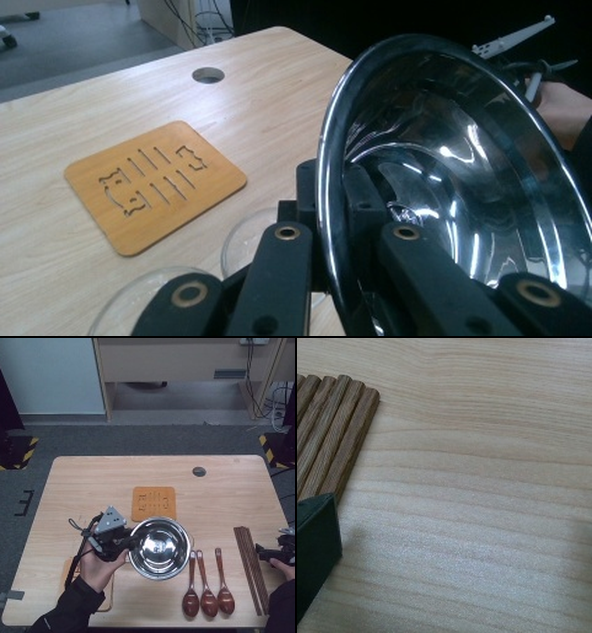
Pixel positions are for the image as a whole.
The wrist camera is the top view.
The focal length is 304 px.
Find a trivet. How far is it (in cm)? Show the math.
Pixel: (155, 184)
Edge pixels: (92, 217), (209, 143)
Apparent size = √((209 − 92)² + (217 − 143)²) = 138 px
True size ≈ 14.2 cm
Distance from the camera = focal length × true size / apparent size = 304 × 14.2 / 138 = 31.3 cm
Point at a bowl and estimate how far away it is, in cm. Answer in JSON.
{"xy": [454, 182], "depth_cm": 17.6}
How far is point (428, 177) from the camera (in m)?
0.18
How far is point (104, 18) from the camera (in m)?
1.84
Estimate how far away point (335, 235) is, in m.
0.08
